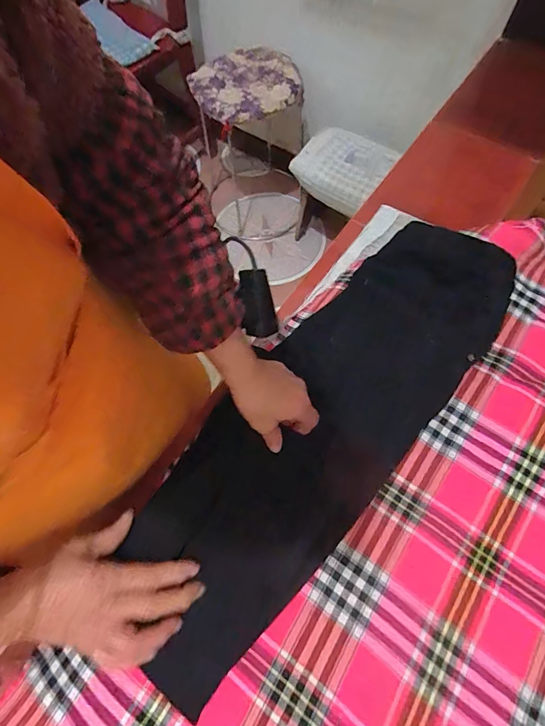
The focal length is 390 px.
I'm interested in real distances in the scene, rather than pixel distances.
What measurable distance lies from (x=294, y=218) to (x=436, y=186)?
3.022 feet

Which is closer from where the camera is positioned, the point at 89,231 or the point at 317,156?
the point at 89,231

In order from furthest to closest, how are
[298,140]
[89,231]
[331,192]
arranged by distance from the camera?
[298,140]
[331,192]
[89,231]

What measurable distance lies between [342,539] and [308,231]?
1.311 meters

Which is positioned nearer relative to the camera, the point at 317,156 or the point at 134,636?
the point at 134,636

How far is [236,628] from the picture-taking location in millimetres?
413

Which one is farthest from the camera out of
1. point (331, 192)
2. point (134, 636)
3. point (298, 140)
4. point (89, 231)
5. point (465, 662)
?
point (298, 140)

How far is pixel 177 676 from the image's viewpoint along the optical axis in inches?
15.09

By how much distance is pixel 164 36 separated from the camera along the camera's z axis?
1.331 m

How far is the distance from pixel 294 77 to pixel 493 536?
1.325 meters

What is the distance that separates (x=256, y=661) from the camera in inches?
16.23

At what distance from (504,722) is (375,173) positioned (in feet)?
4.141

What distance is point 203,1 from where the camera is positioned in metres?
1.335

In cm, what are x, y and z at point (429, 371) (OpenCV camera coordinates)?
(20.1, 1.1, 50.6)

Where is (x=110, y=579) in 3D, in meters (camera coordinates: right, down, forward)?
(-0.146, 0.193, 0.358)

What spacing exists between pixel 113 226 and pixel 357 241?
44.2cm

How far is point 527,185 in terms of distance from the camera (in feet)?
2.015

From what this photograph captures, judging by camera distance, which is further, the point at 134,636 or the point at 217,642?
the point at 217,642

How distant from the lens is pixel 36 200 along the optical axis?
7.25 inches

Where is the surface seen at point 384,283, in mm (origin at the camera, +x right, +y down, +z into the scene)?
(152, -109, 534)

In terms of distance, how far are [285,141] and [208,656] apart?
64.41 inches

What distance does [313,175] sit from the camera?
4.052 ft

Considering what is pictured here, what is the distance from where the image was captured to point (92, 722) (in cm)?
39.6
